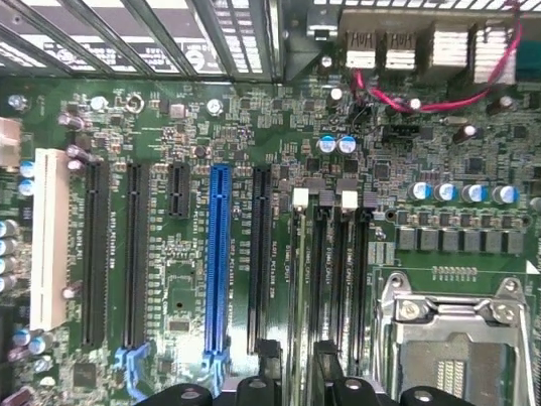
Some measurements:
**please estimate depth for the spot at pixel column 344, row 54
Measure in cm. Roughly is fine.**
Roughly 18 cm from the viewpoint.

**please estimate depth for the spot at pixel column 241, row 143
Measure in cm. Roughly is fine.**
Roughly 20 cm from the viewpoint.

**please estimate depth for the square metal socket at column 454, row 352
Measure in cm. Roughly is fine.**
Roughly 19 cm from the viewpoint.

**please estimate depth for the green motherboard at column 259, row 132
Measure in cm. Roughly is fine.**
Roughly 20 cm from the viewpoint.

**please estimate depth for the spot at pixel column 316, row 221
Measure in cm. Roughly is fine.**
Roughly 19 cm from the viewpoint.

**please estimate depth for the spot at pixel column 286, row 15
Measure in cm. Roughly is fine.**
Roughly 16 cm from the viewpoint.

